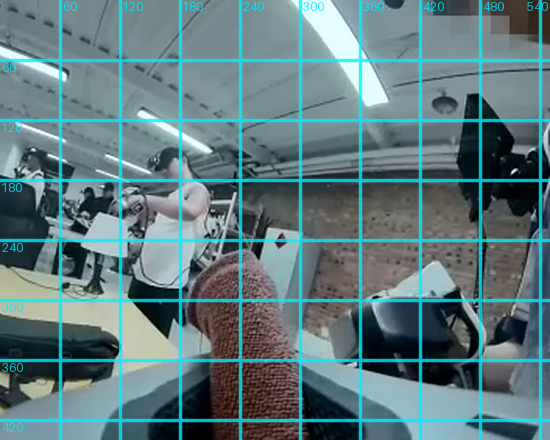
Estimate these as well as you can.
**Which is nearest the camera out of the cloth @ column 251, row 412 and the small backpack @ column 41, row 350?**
The cloth

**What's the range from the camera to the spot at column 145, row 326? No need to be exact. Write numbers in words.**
Seventy-three centimetres

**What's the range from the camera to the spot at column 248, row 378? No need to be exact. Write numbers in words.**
Seven centimetres

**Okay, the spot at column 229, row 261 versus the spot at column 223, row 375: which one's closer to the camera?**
The spot at column 223, row 375

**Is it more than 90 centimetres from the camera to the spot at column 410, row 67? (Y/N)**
Y

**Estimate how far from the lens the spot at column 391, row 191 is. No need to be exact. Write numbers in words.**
Two hundred seventy-five centimetres

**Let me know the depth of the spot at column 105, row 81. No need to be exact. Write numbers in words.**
Two hundred sixty-four centimetres

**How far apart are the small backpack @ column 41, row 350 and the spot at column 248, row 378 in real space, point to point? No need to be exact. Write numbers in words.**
Fifty-three centimetres

